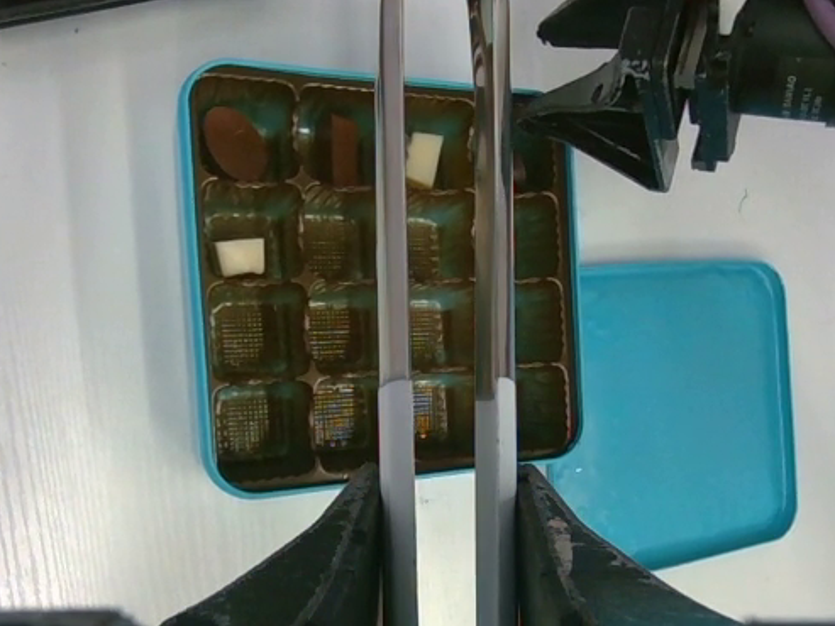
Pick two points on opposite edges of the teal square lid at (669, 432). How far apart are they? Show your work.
True size ≈ 18.9 cm
Opposite edges: (662, 262), (675, 563)
Size in pixels = √((675 - 662)² + (563 - 262)²) = 301 px
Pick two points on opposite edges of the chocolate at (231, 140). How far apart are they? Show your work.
True size ≈ 3.5 cm
Opposite edges: (210, 110), (259, 178)
Size in pixels = √((259 - 210)² + (178 - 110)²) = 84 px
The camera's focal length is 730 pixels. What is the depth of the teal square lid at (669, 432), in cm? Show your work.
Distance = focal length · true size / size in pixels = 730 · 18.9 / 301 = 45.8 cm
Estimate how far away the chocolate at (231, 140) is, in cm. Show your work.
Distance = focal length · true size / size in pixels = 730 · 3.5 / 84 = 30.4 cm
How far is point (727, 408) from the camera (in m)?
0.47
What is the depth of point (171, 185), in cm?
34.2
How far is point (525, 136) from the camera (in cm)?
36.1
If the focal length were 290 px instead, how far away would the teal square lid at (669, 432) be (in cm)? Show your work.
Distance = focal length · true size / size in pixels = 290 · 18.9 / 301 = 18.2 cm
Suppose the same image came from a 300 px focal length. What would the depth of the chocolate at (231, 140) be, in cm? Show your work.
Distance = focal length · true size / size in pixels = 300 · 3.5 / 84 = 12.5 cm
